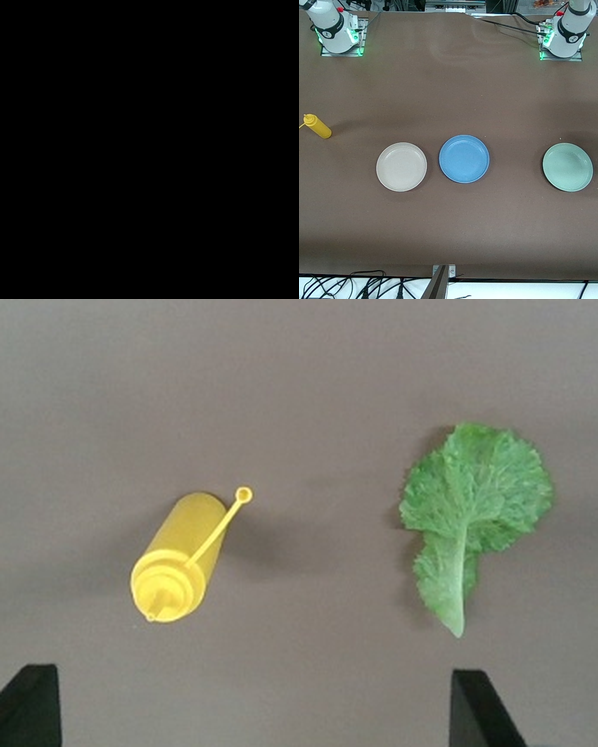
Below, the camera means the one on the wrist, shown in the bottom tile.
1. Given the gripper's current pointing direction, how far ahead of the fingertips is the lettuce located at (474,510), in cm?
37.1 cm
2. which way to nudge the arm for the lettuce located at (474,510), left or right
right
